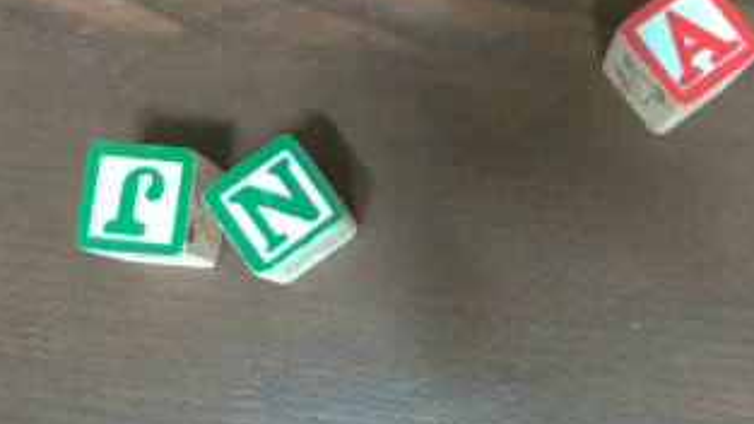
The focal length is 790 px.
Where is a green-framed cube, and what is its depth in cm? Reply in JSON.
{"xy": [285, 218], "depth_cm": 21.1}
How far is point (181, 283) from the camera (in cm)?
24.0
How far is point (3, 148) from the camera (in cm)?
24.6
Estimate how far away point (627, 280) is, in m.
0.238
